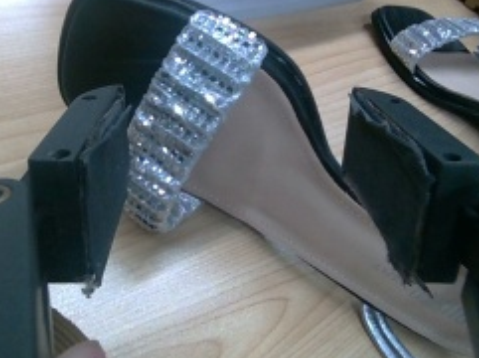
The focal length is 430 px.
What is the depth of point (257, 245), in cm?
21.7
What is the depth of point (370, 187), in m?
0.097
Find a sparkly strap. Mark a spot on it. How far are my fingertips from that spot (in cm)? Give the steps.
Where the fingertips would meet: at (229, 106), depth ≈ 10.8 cm
Sparkly strap: at (211, 60), depth ≈ 15.4 cm
Ahead = object depth - fingertip depth = 15.4 - 10.8 = 4.6 cm
Right of the fingertips ≈ -0.4 cm
Down from the fingertips ≈ -1.8 cm
Total distance = sqrt(ahead^2 + right^2 + down^2) = sqrt(4.6^2 + (-0.4)^2 + (-1.8)^2) = 5.0 cm
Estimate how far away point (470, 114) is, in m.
0.346
